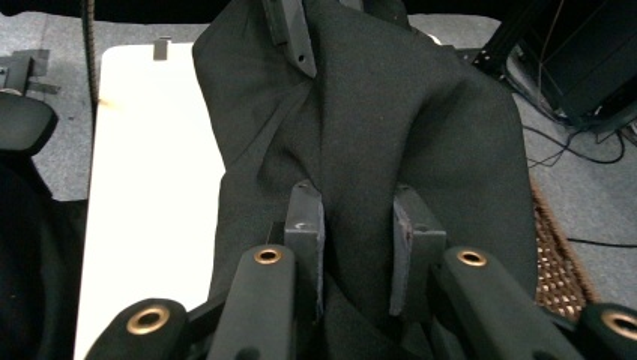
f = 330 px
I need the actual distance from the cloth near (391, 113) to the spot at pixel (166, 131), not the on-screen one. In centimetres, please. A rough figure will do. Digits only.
45

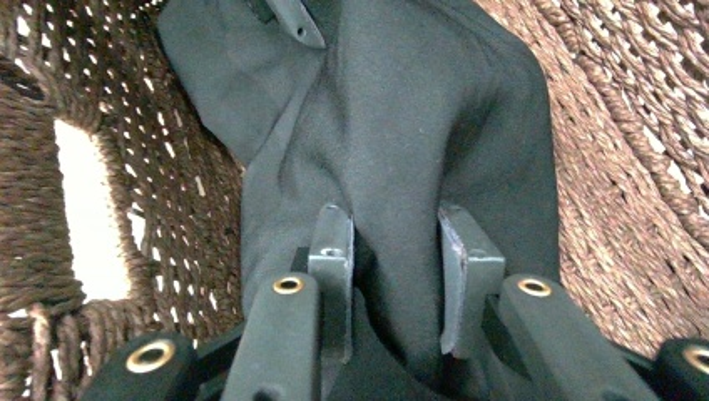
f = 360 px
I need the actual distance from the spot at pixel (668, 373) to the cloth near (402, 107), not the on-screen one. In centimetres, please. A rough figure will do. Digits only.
7

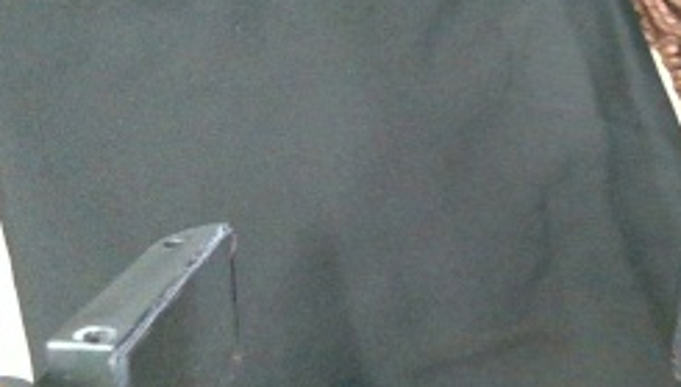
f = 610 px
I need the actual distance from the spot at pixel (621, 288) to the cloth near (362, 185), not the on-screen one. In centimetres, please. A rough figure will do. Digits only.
8

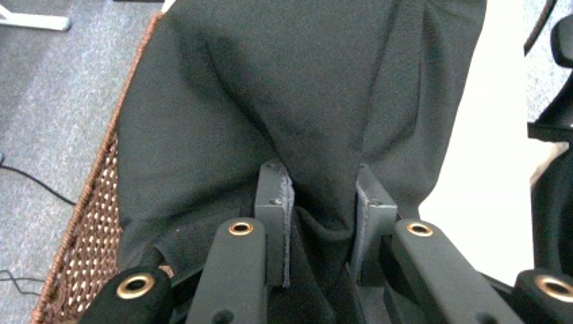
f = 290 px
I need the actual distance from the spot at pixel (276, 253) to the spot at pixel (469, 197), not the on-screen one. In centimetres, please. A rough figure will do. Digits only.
38

